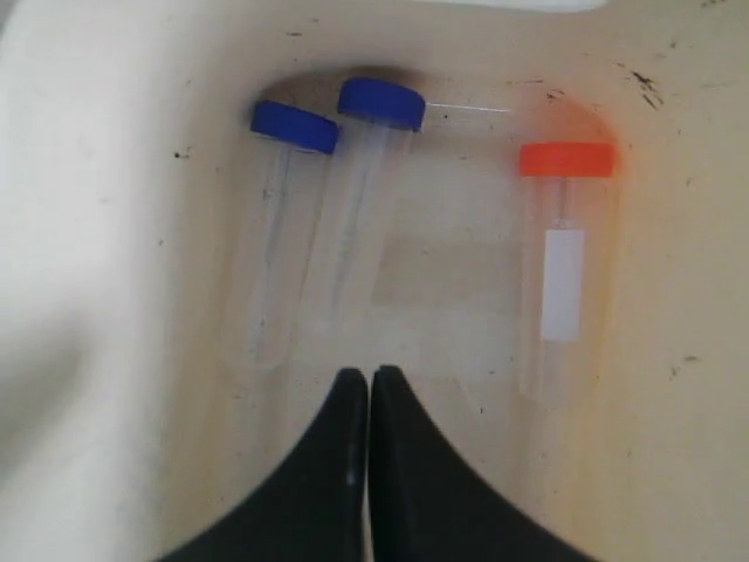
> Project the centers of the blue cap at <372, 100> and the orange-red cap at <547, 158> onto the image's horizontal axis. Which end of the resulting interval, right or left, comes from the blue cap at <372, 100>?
left
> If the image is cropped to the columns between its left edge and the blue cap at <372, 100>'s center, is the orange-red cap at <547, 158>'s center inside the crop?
no
